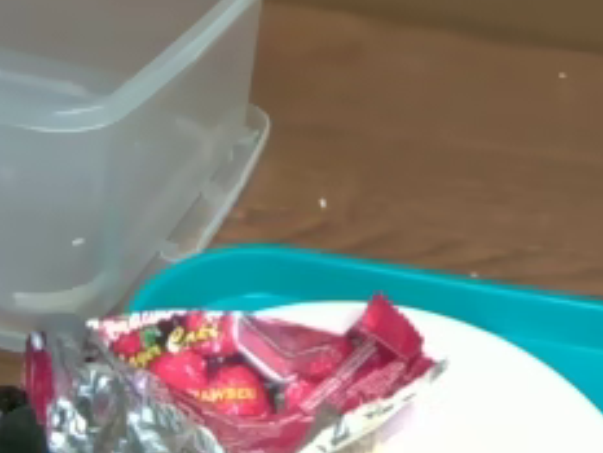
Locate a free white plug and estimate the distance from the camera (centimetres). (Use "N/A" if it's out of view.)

N/A

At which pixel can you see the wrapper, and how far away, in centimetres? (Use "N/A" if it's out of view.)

[236, 392], 28.2 cm

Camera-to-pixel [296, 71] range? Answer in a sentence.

In this image, the depth of pixel [296, 71] is roughly 52.2 cm.

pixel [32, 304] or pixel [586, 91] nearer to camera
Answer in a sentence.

Looking at pixel [32, 304] and pixel [586, 91], the camera sits closer to pixel [32, 304].

